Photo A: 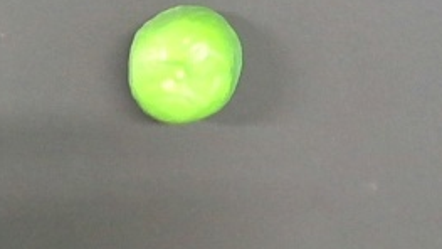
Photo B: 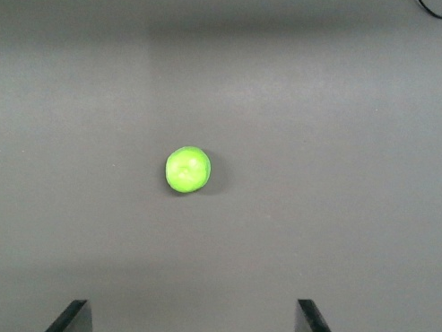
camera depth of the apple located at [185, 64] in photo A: 39.0 cm
